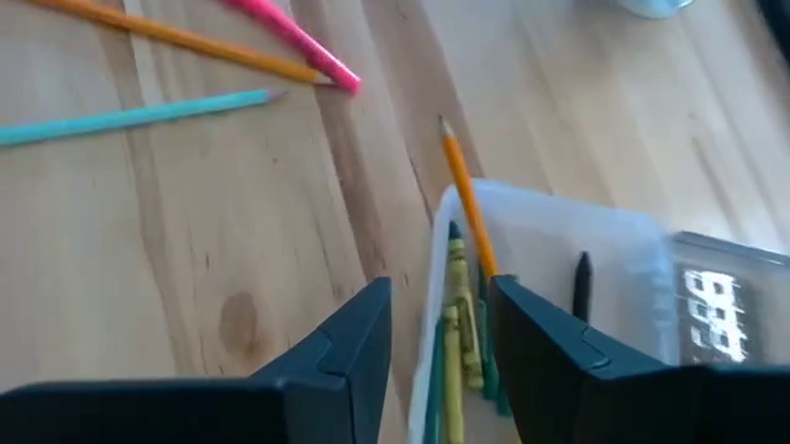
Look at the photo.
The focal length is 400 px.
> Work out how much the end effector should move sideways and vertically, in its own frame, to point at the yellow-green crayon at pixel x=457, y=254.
right 2 centimetres; down 4 centimetres
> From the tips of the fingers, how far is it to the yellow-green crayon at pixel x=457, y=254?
approx. 12 centimetres
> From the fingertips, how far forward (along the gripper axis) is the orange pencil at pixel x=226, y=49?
approx. 15 centimetres
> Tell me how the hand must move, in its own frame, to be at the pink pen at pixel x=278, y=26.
left 8 centimetres; up 8 centimetres; forward 17 centimetres
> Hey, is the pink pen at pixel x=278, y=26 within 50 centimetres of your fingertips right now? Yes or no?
yes
